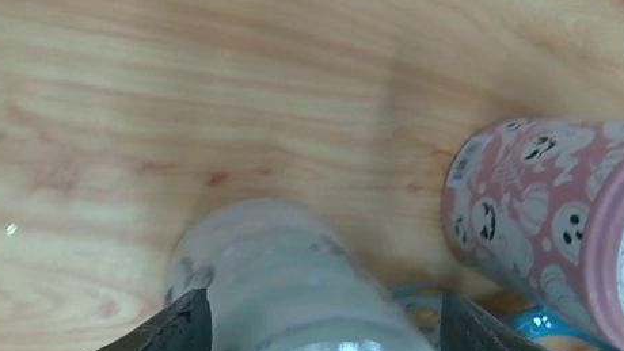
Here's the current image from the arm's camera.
**Question:** From the wrist camera's view, toward which side should the pink mug at <612, 235> be moved to get in line with the gripper?
**Answer:** left

**Question:** fingertips past the pink mug at <612, 235> after moving the gripper 5 centimeters forward?
**Answer:** Yes

